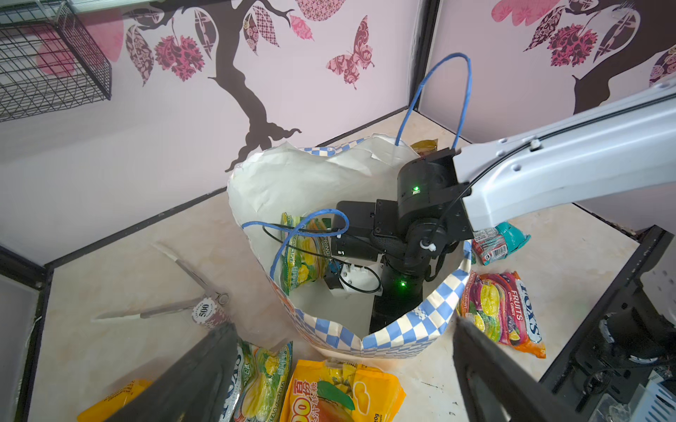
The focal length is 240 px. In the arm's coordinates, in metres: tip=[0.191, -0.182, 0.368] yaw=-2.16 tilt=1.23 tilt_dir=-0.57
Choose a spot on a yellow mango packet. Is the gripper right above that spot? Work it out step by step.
Yellow mango packet: at (334, 391)
Going straight down, the gripper lands at: (352, 407)
Error right in the image ≈ -0.023 m
Error up in the image ≈ 0.016 m
Image right, in the arm's axes = (cos(yaw), sin(yaw)) = (cos(-2.16), sin(-2.16)) = (-0.556, -0.831)
Image up, in the arm's axes = (-sin(yaw), cos(yaw)) = (0.831, -0.556)
Move = error right * image right + error up * image up = -0.023 * (-0.556, -0.831) + 0.016 * (0.831, -0.556) = (0.026, 0.010) m
New position = tip + move = (0.191, -0.182) + (0.026, 0.010) = (0.217, -0.172) m
Length of the move = sqrt(0.026^2 + 0.010^2) = 0.028 m
Lined up (within 0.02 m)? 0.028 >= 0.02, so no
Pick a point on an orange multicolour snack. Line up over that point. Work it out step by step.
Orange multicolour snack: at (494, 304)
Going straight down, the gripper lands at: (352, 407)
Error right in the image ≈ 0.248 m
Error up in the image ≈ 0.132 m
Image right, in the arm's axes = (cos(yaw), sin(yaw)) = (cos(-2.16), sin(-2.16)) = (-0.556, -0.831)
Image up, in the arm's axes = (-sin(yaw), cos(yaw)) = (0.831, -0.556)
Move = error right * image right + error up * image up = 0.248 * (-0.556, -0.831) + 0.132 * (0.831, -0.556) = (-0.028, -0.279) m
New position = tip + move = (0.191, -0.182) + (-0.028, -0.279) = (0.163, -0.461) m
Length of the move = sqrt((-0.028)^2 + (-0.279)^2) = 0.280 m
Lined up before moving (within 0.02 m)? 0.280 >= 0.02, so no
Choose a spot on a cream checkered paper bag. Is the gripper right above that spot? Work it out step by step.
Cream checkered paper bag: at (294, 182)
Going straight down, the gripper lands at: (352, 407)
Error right in the image ≈ -0.090 m
Error up in the image ≈ 0.278 m
Image right, in the arm's axes = (cos(yaw), sin(yaw)) = (cos(-2.16), sin(-2.16)) = (-0.556, -0.831)
Image up, in the arm's axes = (-sin(yaw), cos(yaw)) = (0.831, -0.556)
Move = error right * image right + error up * image up = -0.090 * (-0.556, -0.831) + 0.278 * (0.831, -0.556) = (0.281, -0.080) m
New position = tip + move = (0.191, -0.182) + (0.281, -0.080) = (0.472, -0.262) m
Length of the move = sqrt(0.281^2 + (-0.080)^2) = 0.292 m
Lined up (within 0.02 m)? 0.292 >= 0.02, so no
